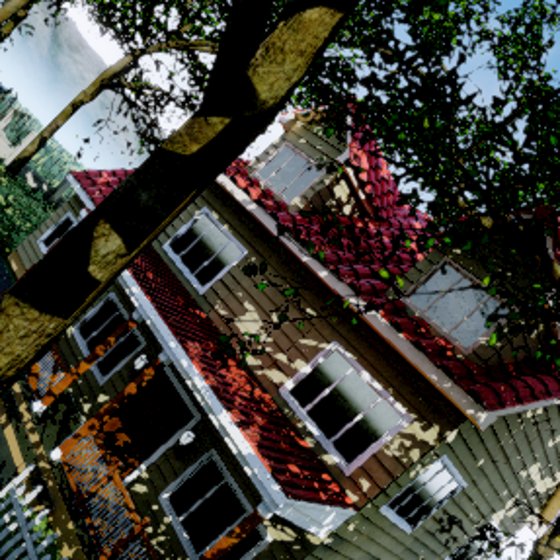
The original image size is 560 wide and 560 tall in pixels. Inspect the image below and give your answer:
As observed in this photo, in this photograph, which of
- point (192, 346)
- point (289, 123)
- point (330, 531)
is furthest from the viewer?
point (289, 123)

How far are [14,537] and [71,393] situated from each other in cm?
584

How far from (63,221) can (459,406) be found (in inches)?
512

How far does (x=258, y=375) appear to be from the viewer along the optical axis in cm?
1198

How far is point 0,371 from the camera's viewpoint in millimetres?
5320

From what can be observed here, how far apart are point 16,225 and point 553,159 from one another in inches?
683

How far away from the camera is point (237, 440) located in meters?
9.20

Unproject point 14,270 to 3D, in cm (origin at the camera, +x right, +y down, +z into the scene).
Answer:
(-816, -30, 1811)

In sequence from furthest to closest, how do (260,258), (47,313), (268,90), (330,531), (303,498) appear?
(260,258), (330,531), (303,498), (268,90), (47,313)

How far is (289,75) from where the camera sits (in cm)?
585

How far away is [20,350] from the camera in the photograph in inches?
211

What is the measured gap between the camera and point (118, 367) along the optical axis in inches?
528

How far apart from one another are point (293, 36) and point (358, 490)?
23.8 ft

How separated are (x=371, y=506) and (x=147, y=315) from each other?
4.88 m

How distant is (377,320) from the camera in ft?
36.2

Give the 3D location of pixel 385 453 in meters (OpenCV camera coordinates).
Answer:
(1.60, 2.75, 10.42)

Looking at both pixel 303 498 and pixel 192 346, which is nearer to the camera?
pixel 303 498

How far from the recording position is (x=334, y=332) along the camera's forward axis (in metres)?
11.8

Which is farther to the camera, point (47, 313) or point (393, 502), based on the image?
point (393, 502)

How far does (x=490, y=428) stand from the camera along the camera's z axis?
36.4 ft

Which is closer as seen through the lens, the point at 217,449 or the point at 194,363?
the point at 194,363

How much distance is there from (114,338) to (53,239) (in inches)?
319

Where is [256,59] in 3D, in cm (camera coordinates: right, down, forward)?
(-24, -205, 580)
